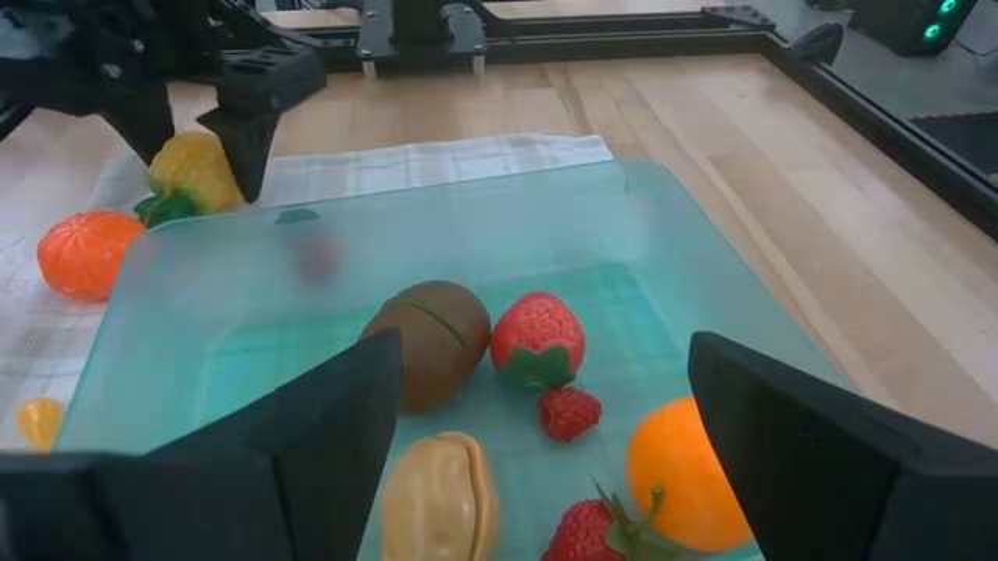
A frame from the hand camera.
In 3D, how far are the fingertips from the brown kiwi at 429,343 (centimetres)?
11.2
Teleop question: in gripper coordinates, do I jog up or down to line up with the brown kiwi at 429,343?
down
